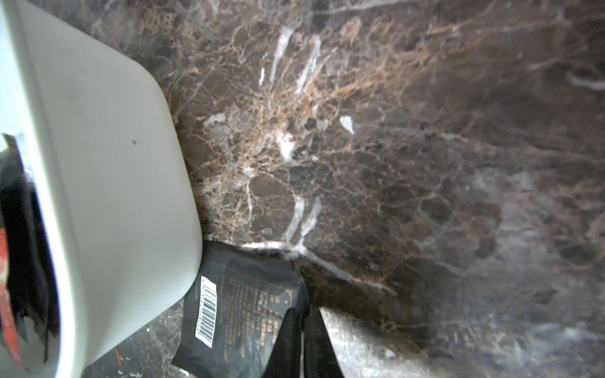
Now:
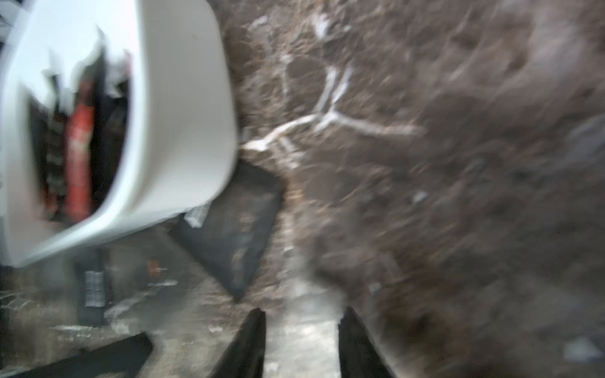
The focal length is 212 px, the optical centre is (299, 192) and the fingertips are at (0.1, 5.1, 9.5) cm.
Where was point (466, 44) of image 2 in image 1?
[436, 217]
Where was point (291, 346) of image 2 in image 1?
out of view
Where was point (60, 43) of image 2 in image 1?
out of view
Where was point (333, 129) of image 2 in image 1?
[303, 264]
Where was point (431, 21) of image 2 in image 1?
[402, 180]
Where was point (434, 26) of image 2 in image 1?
[405, 186]
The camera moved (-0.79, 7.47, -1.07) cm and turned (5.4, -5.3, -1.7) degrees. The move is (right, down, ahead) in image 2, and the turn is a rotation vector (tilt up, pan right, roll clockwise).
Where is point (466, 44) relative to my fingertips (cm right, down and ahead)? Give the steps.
Same point in image 1: (436, 217)
Lens distortion: small
With the camera's turn undone = (436, 217) rotated by (-5.4, 5.3, 1.7) degrees = (467, 245)
Shift in y = 245 - 44 = 201 px
Pixels from centre = 245 - 192 = 53 px
Depth = (focal length * move down - pixels from centre * move ahead) / shift = (212 * 7.47 - 53 * (-1.07)) / 201 = (1583.64 - (-56.71)) / 201 = 1640.35 / 201 = 8.2 cm
Right of the camera: about 6.5 cm
Down from the camera: about -5.3 cm
From the fingertips = (right, down, depth) - fingertips = (6.5, -5.3, 8.2) - (0.1, 5.1, 9.5) = (6.4, -10.4, -1.3) cm
Between the fingers? no
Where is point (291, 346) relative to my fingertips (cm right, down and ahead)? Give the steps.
Same point in image 1: out of view, so can't triangulate
Depth: about 12.3 cm
Right of the camera: about -0.5 cm
Down from the camera: about 8.3 cm
From the fingertips = (right, down, depth) - fingertips = (-0.5, 8.3, 12.3) - (0.1, 5.1, 9.5) = (-0.6, 3.2, 2.8) cm
Between the fingers? no
